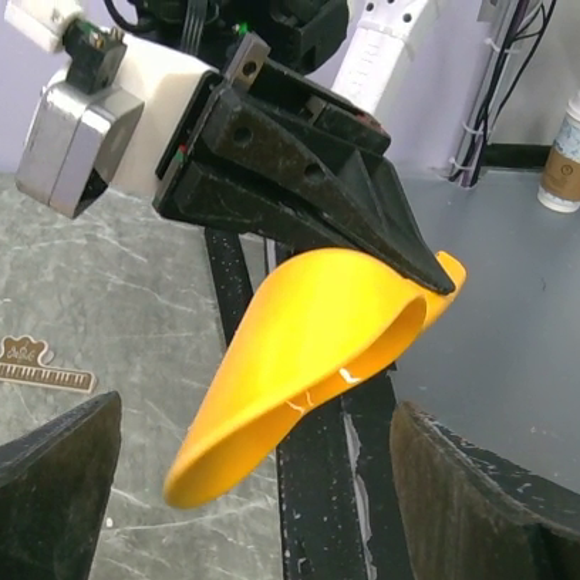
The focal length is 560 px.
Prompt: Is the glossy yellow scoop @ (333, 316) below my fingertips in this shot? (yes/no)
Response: no

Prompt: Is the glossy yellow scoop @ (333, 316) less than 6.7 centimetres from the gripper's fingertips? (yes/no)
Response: yes

